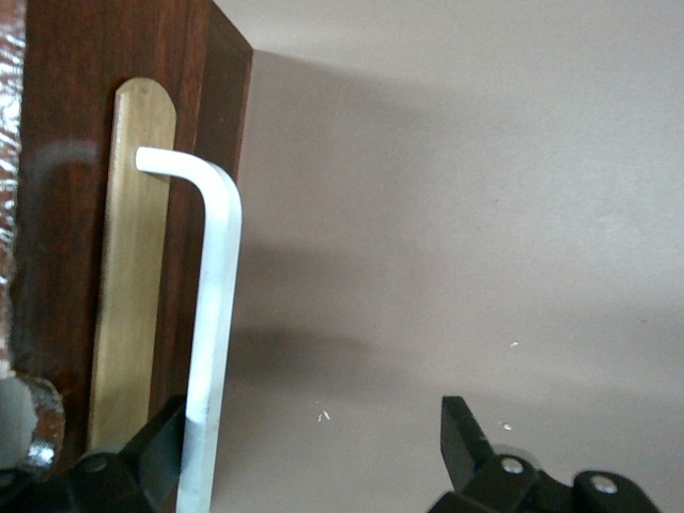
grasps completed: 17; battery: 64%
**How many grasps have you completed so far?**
17 grasps

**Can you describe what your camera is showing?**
I see a white bent handle on a light wooden strip fixed to a dark wood-grain piece, with a plain pale surface behind it and black gripper parts along the bottom.

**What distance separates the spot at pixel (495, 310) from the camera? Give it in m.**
0.263 metres

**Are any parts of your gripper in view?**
Yes, at the bottom

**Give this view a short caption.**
White handle on dark wood

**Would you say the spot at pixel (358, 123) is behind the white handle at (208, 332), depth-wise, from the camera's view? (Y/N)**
Y

